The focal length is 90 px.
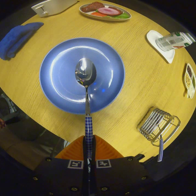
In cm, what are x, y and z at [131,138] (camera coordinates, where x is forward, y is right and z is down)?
(26.7, 12.1, 15.8)

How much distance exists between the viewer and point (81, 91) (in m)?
0.219

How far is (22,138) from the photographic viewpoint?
0.727ft

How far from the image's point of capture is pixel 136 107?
0.813ft

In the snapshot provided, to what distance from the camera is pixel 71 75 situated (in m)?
0.211

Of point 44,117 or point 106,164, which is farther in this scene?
point 44,117

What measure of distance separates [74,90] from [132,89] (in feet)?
0.509

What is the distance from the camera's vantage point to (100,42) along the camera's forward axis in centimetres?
18.4

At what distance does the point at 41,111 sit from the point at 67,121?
0.282ft

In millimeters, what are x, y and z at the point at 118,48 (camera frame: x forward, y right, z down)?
(213, 61, -163)

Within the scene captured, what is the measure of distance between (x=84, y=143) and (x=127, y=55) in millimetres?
261

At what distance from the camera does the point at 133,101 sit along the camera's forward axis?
9.58 inches

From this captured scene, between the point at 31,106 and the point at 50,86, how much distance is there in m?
0.110

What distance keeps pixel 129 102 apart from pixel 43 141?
395mm

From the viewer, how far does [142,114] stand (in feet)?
0.832

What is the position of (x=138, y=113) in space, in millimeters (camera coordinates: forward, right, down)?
(252, 124, 54)

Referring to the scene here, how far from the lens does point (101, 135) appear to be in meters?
0.254

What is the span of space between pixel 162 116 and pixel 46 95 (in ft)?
1.015

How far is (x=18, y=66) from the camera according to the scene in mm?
194

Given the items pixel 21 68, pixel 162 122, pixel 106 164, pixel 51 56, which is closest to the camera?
pixel 106 164

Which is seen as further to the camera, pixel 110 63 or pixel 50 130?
pixel 50 130

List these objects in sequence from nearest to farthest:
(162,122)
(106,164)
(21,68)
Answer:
(106,164), (21,68), (162,122)

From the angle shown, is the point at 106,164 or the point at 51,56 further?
the point at 51,56
